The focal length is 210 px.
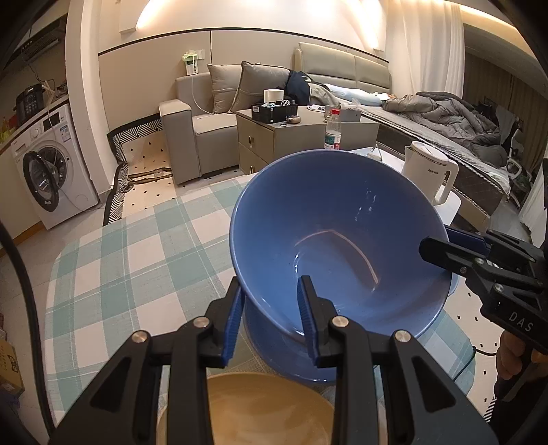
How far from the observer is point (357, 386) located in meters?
0.045

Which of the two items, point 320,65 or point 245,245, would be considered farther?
point 320,65

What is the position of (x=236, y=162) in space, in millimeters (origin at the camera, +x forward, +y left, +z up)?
(1419, 253, 456)

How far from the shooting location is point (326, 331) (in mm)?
73

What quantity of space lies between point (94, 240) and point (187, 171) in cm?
101.7

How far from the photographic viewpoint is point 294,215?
0.185 metres

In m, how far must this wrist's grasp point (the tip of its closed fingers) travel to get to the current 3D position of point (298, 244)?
0.067

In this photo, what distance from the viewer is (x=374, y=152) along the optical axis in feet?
3.049

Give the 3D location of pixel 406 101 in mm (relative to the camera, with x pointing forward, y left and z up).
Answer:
(1500, -1346, 1258)

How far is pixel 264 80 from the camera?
4.143 ft

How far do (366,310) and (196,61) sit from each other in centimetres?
202.6

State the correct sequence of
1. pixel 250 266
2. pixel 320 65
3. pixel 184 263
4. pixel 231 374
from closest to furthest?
1. pixel 250 266
2. pixel 231 374
3. pixel 184 263
4. pixel 320 65

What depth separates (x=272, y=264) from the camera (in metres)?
0.162

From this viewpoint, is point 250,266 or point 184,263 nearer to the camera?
point 250,266

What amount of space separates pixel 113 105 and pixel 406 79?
3.724 m

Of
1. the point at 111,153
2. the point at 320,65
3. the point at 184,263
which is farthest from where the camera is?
the point at 320,65

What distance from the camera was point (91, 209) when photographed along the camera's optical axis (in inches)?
45.37

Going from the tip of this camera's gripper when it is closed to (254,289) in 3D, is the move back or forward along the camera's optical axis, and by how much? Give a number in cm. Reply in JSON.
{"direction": "back", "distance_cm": 1.9}

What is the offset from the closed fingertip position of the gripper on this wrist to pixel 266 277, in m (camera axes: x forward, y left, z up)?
(0.015, 0.004, -0.001)

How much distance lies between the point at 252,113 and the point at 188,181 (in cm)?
76.3

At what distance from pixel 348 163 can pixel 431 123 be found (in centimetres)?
209.5

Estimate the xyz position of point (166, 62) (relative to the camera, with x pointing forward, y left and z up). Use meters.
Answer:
(1.201, 0.899, 1.407)

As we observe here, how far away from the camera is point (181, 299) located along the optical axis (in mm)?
282

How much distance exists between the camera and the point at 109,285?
0.924 feet

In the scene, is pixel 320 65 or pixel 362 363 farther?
pixel 320 65

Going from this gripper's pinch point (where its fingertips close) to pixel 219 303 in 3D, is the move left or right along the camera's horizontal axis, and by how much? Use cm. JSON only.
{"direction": "left", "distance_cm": 2.5}

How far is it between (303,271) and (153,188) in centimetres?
147.1
